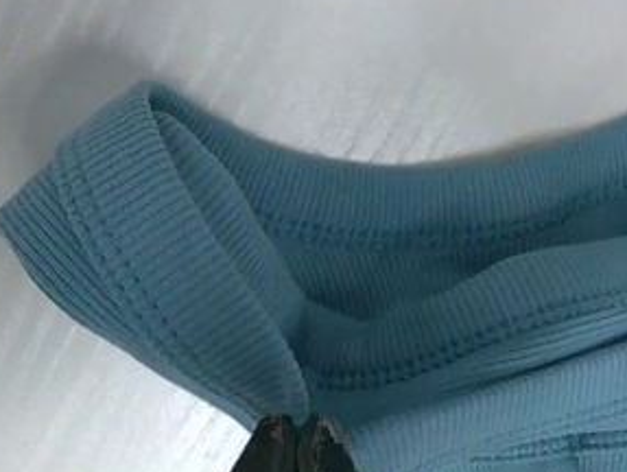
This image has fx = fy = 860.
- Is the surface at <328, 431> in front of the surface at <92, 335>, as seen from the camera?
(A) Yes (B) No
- (A) Yes
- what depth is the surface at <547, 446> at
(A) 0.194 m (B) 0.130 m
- (A) 0.194 m
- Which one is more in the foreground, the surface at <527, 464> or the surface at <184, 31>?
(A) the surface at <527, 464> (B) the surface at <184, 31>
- (B) the surface at <184, 31>
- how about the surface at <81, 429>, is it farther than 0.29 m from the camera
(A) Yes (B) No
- (B) No
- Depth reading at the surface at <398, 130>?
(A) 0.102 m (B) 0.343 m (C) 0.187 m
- (C) 0.187 m
